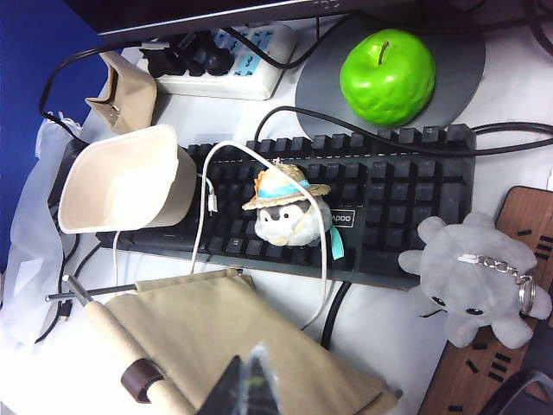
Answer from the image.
the spot at pixel (490,235) camera range = 0.230 m
the spot at pixel (180,143) depth = 0.553 m
estimated 3D distance, the spot at pixel (70,153) to the spot at pixel (39,176) = 0.058 m
Distance (the spot at pixel (162,172), the spot at pixel (180,143)) = 0.110 m
depth at the spot at pixel (70,153) = 0.577 m
estimated depth of the spot at pixel (321,402) = 0.250 m
